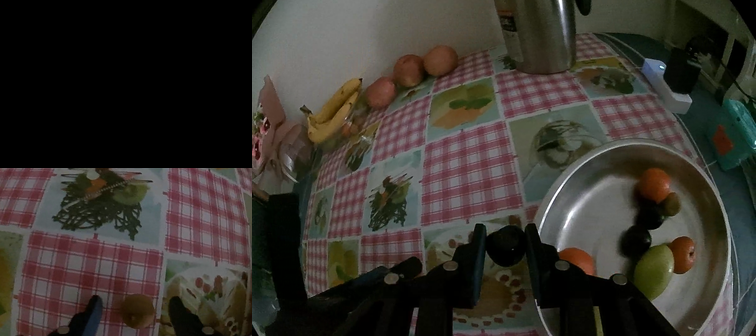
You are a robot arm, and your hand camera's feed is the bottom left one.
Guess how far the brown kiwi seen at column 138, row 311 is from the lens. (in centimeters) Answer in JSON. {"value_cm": 11.3}
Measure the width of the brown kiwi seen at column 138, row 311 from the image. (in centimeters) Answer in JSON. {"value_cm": 2.6}
